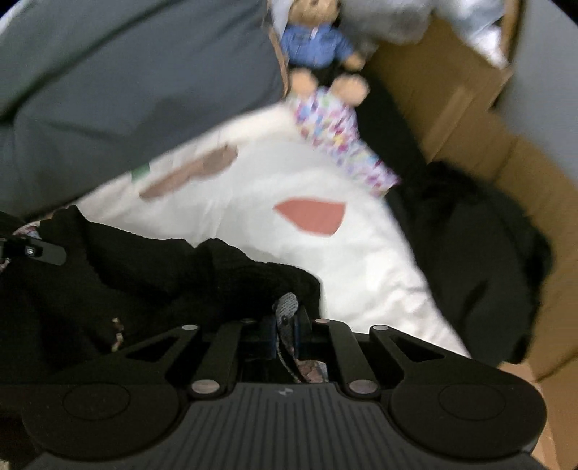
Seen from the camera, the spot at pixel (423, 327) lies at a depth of 275 mm.
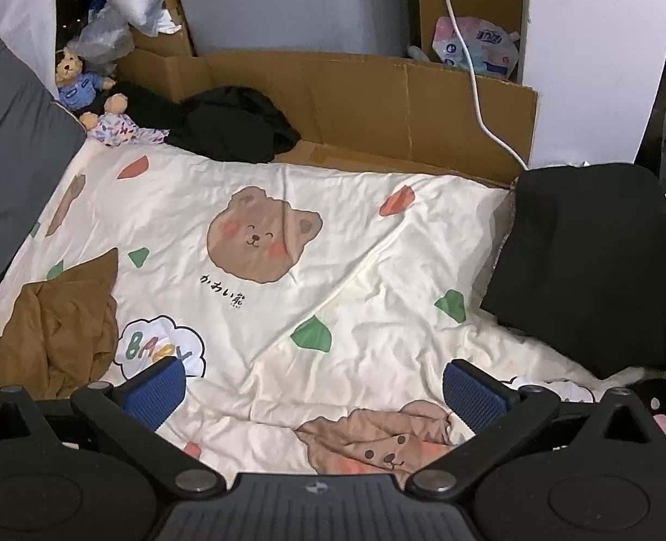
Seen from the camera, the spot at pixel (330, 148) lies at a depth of 866 mm.
